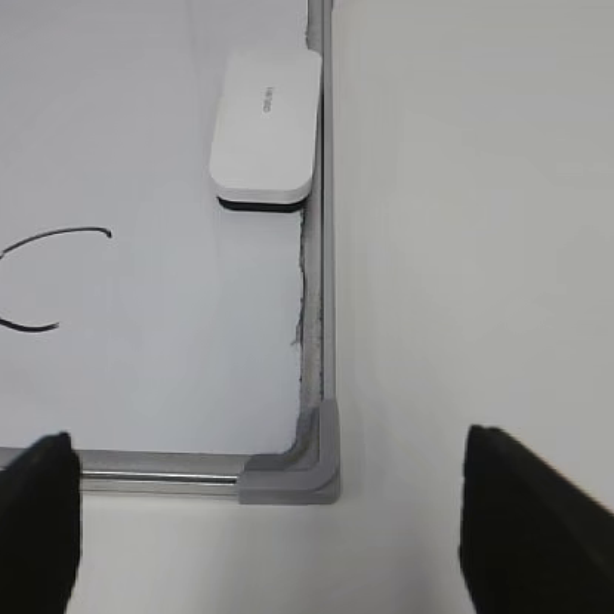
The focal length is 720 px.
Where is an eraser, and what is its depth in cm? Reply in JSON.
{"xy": [268, 127], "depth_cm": 44.9}
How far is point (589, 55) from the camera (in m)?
0.523
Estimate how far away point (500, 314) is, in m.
0.399
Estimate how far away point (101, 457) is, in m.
0.345
